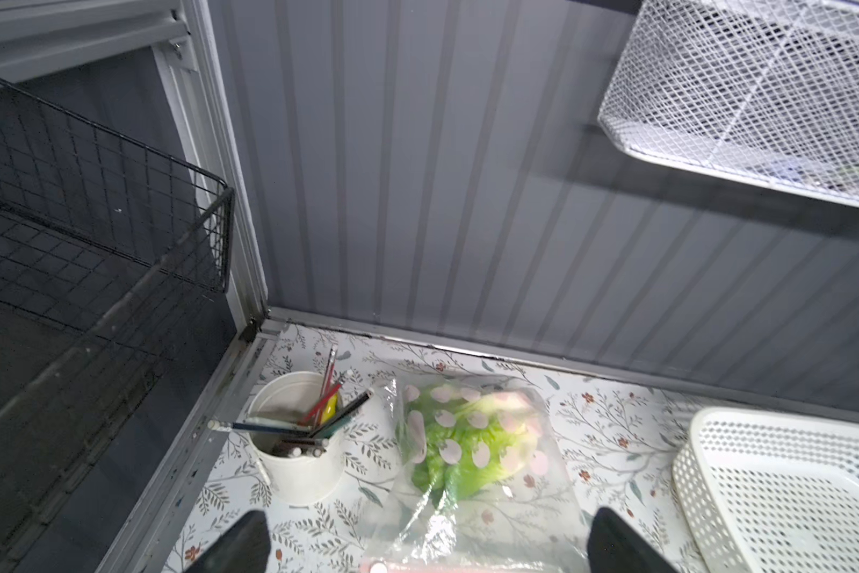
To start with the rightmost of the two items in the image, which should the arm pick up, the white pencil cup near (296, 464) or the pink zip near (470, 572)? the pink zip
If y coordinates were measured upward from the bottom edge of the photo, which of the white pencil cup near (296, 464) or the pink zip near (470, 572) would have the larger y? the white pencil cup
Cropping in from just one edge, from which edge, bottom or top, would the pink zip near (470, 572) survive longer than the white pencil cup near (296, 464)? top
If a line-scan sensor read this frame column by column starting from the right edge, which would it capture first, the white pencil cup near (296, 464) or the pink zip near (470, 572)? the pink zip
